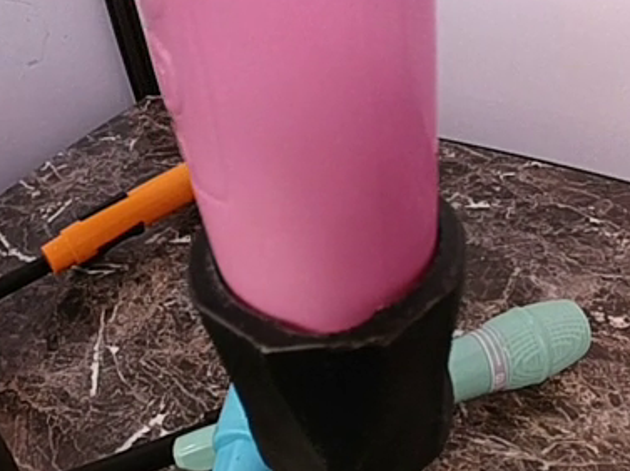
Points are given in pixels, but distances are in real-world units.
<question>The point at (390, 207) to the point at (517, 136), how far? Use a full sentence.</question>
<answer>The point at (390, 207) and the point at (517, 136) sit about 50.9 cm from each other.</answer>
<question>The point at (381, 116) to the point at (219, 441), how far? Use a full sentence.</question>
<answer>The point at (381, 116) and the point at (219, 441) sit about 19.6 cm from each other.</answer>
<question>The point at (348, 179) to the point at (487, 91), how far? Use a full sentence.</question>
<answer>The point at (348, 179) and the point at (487, 91) sit about 50.4 cm from each other.</answer>
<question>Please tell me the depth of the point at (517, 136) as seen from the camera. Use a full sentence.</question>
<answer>The point at (517, 136) has a depth from the camera of 53.0 cm.</answer>
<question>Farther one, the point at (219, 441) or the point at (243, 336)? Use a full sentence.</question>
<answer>Between the point at (219, 441) and the point at (243, 336), the one lying at greater depth is the point at (219, 441).</answer>
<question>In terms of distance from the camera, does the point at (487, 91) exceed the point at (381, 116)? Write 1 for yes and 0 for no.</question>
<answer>1</answer>
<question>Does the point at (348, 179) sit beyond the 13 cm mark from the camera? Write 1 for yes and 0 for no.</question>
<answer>0</answer>
